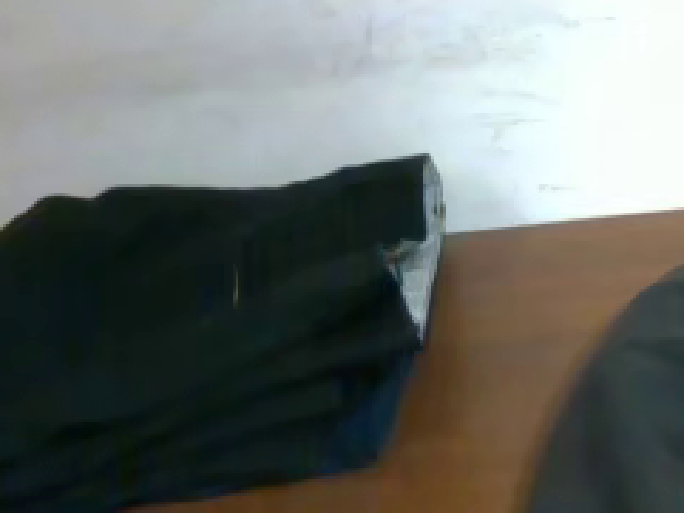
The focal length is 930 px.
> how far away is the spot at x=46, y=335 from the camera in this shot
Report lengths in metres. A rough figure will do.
about 0.50 m
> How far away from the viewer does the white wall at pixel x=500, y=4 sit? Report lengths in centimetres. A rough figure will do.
about 57 cm
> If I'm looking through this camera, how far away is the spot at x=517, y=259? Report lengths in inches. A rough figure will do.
about 23 in
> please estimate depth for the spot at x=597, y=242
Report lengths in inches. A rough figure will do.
about 23 in
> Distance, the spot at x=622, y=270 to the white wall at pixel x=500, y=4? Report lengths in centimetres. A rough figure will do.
about 18 cm
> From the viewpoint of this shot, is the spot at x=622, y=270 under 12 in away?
no
